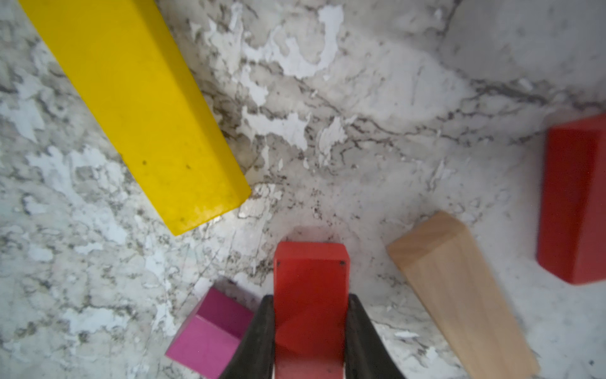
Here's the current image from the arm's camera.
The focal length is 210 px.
is the red block at pixel (309, 268) closer than 10 cm to the camera
Reply YES or NO.
Answer: YES
What is the direct line distance between the point at (195, 213) and the magenta cube at pixel (210, 334)?
Answer: The distance is about 5.1 cm.
Depth-wise, the point at (457, 316) or the point at (187, 147): which comes first?
Answer: The point at (187, 147) is closer to the camera.
Farther one, the point at (113, 272) or the point at (195, 213)?
Answer: That would be the point at (113, 272).
Which one is deeper in the image, the point at (515, 313) or the point at (433, 61)?
Answer: It would be the point at (515, 313).
Depth of the magenta cube at pixel (210, 334) from the viewer?
Answer: It's roughly 8.8 cm from the lens.
